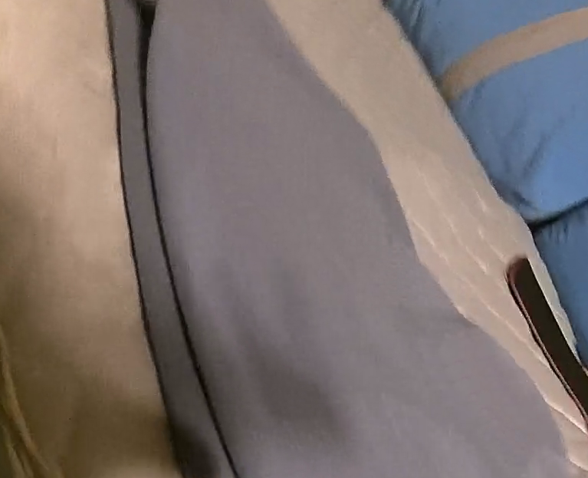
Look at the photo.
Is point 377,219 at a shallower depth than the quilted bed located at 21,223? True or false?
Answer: False
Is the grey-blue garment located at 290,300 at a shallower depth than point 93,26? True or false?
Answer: True
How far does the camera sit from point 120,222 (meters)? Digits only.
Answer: 0.229
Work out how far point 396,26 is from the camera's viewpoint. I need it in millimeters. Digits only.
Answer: 729
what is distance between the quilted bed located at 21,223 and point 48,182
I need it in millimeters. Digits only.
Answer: 22
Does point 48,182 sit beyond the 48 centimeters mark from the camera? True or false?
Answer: False
